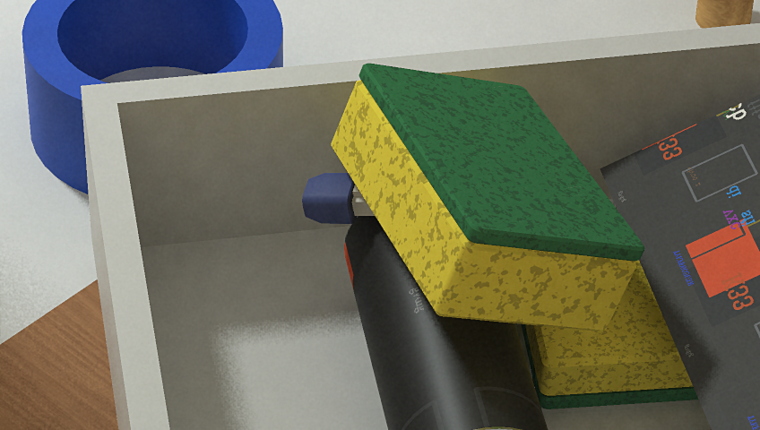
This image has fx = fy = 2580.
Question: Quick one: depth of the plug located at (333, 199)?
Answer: ~93.5 cm

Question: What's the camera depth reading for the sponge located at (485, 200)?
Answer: ~86.7 cm

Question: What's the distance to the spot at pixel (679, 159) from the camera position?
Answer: ~97.0 cm

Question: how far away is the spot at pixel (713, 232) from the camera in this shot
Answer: ~93.2 cm

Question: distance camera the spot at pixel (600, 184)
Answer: ~102.0 cm

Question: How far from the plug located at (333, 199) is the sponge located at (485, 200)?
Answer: ~8.5 cm

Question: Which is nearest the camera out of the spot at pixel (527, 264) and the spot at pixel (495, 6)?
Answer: The spot at pixel (527, 264)

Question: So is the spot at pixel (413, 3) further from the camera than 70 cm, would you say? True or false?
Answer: True

